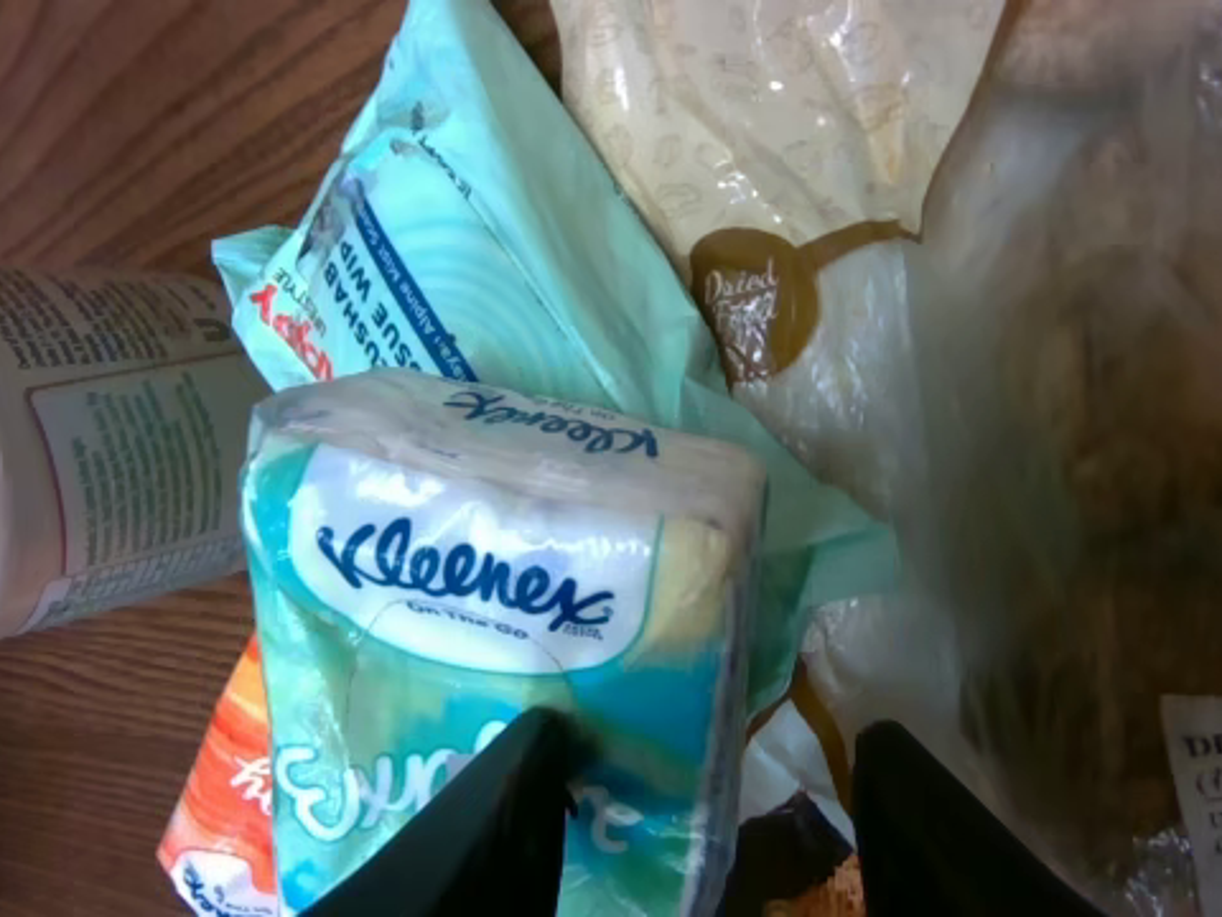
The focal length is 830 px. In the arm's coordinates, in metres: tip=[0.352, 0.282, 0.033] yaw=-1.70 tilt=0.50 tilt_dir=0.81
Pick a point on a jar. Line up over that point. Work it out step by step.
Jar: at (90, 385)
Spot straight below the gripper: (716, 758)
Gap right in the image ≈ -0.112 m
Gap up in the image ≈ 0.041 m
Image right, in the arm's axes = (cos(yaw), sin(yaw)) = (cos(-1.70), sin(-1.70)) = (-0.129, -0.992)
Image up, in the arm's axes = (-sin(yaw), cos(yaw)) = (0.992, -0.129)
Move = gap right × image right + gap up × image up = -0.112 × (-0.129, -0.992) + 0.041 × (0.992, -0.129) = (0.055, 0.106) m
Goal = tip + move = (0.352, 0.282) + (0.055, 0.106) = (0.407, 0.388) m
Length of the move = √(0.055² + 0.106²) = 0.119 m
Already lined up (within 0.02 m)? 0.119 ≥ 0.02, so no
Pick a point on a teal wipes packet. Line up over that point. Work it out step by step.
Teal wipes packet: at (502, 536)
Spot straight below the gripper: (716, 758)
Gap right in the image ≈ -0.017 m
Gap up in the image ≈ 0.028 m
Image right, in the arm's axes = (cos(yaw), sin(yaw)) = (cos(-1.70), sin(-1.70)) = (-0.129, -0.992)
Image up, in the arm's axes = (-sin(yaw), cos(yaw)) = (0.992, -0.129)
Move = gap right × image right + gap up × image up = -0.017 × (-0.129, -0.992) + 0.028 × (0.992, -0.129) = (0.030, 0.013) m
Goal = tip + move = (0.352, 0.282) + (0.030, 0.013) = (0.382, 0.295) m
Length of the move = √(0.030² + 0.013²) = 0.033 m
Already lined up (within 0.02 m)? 0.033 ≥ 0.02, so no
